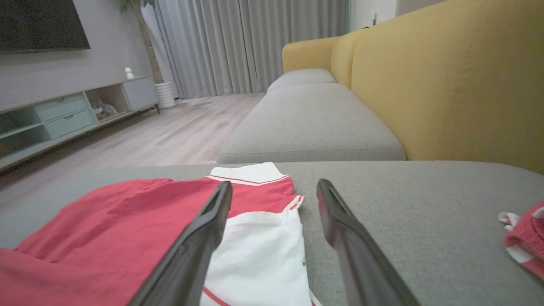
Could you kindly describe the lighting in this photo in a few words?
Soft, fairly even indoor light
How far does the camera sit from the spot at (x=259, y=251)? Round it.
About 21 cm.
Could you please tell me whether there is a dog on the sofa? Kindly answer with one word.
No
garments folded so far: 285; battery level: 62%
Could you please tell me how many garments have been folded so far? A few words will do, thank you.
285 garments
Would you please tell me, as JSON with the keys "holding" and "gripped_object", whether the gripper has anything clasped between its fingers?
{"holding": false, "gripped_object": null}
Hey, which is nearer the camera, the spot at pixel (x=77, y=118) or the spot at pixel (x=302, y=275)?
The spot at pixel (x=302, y=275) is nearer.
